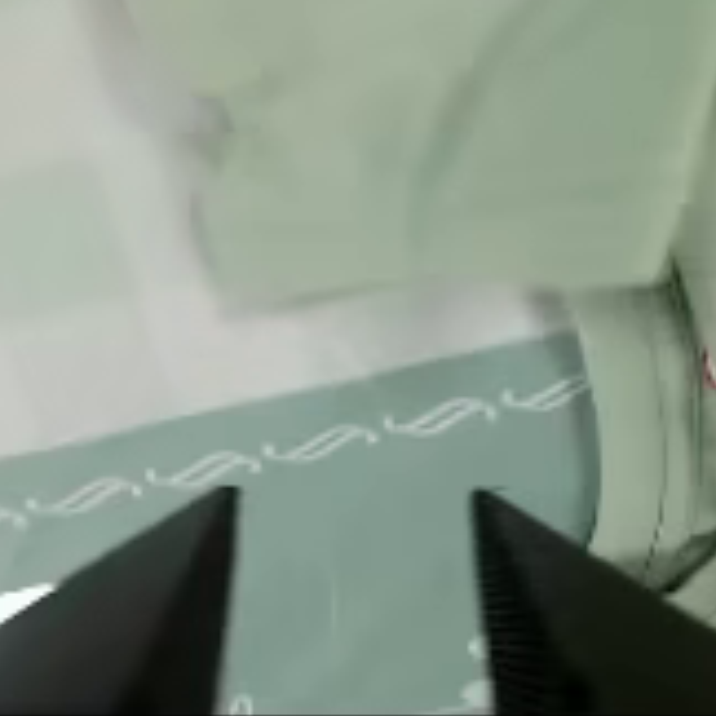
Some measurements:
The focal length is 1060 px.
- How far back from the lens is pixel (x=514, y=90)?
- 0.269 meters
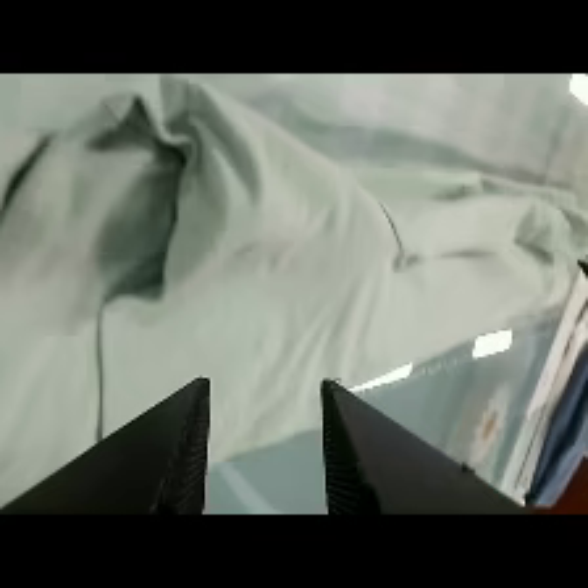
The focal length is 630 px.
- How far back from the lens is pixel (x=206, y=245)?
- 0.243 meters
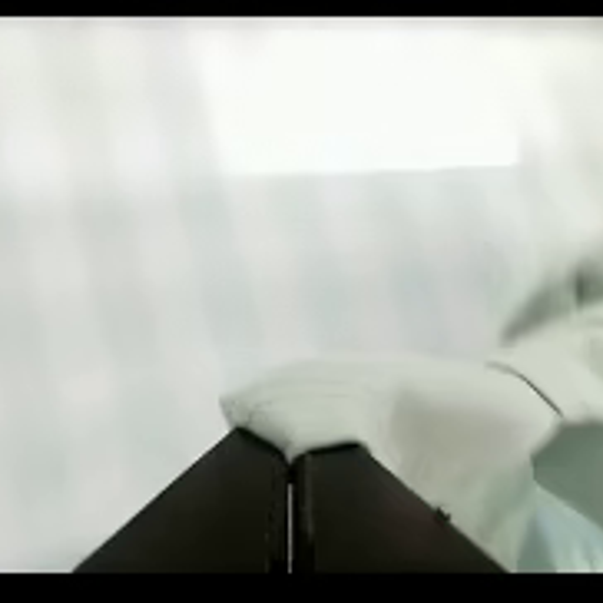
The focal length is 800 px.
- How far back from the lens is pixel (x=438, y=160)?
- 0.691 meters
